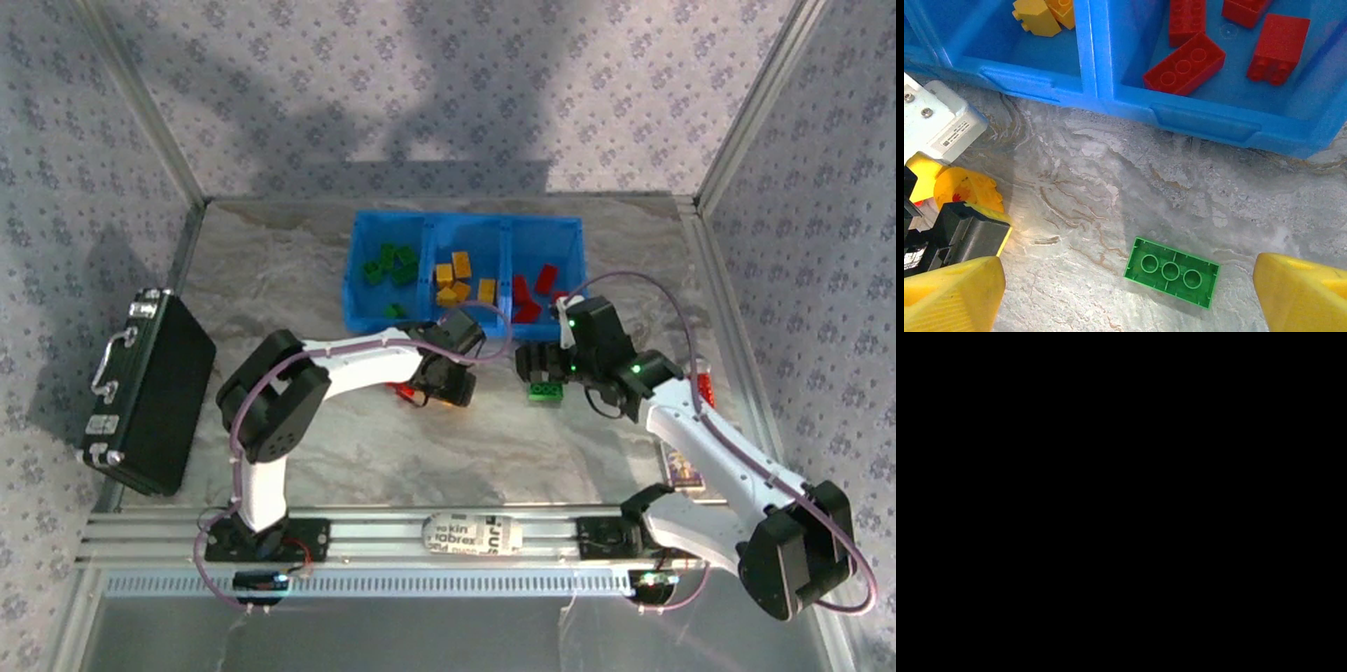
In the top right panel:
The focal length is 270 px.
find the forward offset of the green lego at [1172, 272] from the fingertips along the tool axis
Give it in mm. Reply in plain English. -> Moving straight along its axis, the tool tip reaches the level of the green lego at [1172, 272] after 79 millimeters.
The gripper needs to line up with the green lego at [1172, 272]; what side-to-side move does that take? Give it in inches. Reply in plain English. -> The lateral move that lines the hand up with the green lego at [1172, 272] is 1.3 inches to the right.
